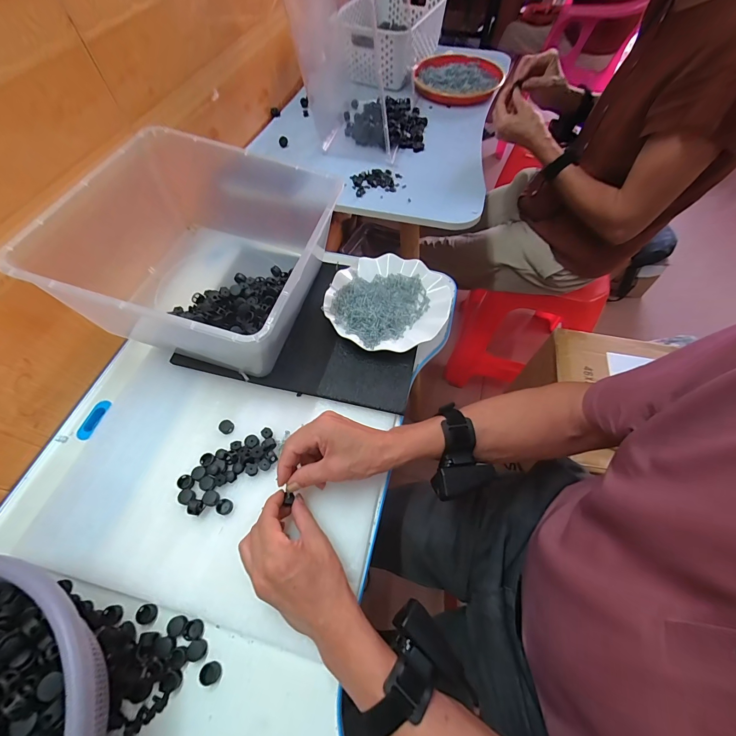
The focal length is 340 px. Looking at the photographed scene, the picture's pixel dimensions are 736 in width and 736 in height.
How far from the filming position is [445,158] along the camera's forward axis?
0.698m

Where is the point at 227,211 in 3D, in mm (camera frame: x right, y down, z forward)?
(-247, -276, 601)

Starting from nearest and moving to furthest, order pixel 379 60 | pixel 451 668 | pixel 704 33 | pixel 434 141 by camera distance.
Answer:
pixel 451 668, pixel 704 33, pixel 434 141, pixel 379 60

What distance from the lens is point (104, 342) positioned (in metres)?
0.488

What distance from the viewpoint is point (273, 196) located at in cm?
58.6

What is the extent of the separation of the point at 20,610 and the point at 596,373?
2.999 feet

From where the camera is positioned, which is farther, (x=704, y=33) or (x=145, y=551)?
(x=704, y=33)

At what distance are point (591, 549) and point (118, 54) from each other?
770 mm

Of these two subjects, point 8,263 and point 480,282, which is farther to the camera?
point 480,282

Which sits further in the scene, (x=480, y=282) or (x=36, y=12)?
(x=480, y=282)

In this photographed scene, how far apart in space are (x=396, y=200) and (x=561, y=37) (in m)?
2.172

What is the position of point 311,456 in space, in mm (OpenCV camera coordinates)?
(-66, 103, 398)

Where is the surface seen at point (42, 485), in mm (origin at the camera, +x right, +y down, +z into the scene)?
(-399, 145, 417)

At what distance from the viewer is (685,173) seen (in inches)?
19.95

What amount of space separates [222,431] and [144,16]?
1.817ft

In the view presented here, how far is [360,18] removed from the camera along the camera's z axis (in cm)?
71.9

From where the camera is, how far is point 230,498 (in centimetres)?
39.9

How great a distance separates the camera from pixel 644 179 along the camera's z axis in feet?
1.761

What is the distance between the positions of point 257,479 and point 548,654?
343 millimetres

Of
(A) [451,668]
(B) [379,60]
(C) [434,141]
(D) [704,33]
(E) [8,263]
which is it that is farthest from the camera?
(B) [379,60]

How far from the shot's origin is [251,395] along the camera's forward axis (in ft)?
1.538

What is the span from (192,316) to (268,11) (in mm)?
727

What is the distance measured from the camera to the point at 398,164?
670 millimetres
